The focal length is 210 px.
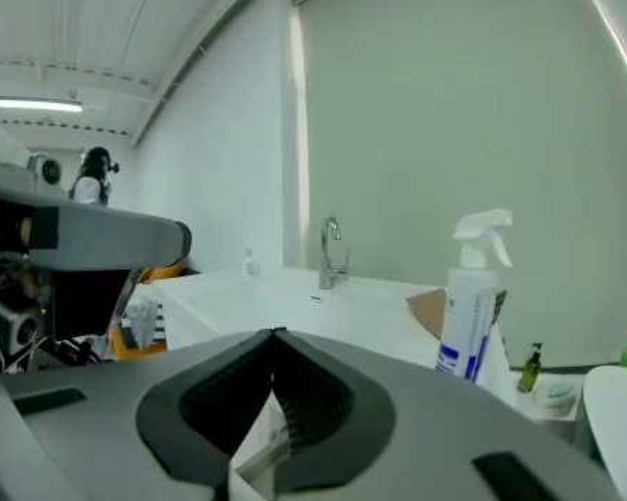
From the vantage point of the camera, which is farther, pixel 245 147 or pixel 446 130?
pixel 245 147

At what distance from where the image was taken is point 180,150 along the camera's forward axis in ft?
5.225

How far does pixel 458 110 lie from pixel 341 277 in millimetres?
793

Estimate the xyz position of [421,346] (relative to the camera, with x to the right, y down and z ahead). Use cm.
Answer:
(22.2, 19.7, 40.6)

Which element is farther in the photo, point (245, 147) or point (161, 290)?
point (245, 147)

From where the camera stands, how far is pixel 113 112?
1.937 meters

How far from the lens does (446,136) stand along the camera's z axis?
2.288 ft

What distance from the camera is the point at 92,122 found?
1.931 metres

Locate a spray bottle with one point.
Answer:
[472, 294]

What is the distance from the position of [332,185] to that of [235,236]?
24.90 inches

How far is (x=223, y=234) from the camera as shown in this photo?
4.070 ft

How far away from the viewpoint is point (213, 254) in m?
1.326

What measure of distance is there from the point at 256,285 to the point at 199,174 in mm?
1093

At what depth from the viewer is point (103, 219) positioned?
0.063 meters

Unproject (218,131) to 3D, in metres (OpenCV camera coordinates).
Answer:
(-0.652, -0.827, 1.216)

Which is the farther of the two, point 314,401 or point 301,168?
point 301,168

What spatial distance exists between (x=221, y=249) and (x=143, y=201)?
2.389 m

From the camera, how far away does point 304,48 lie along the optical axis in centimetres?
93.9
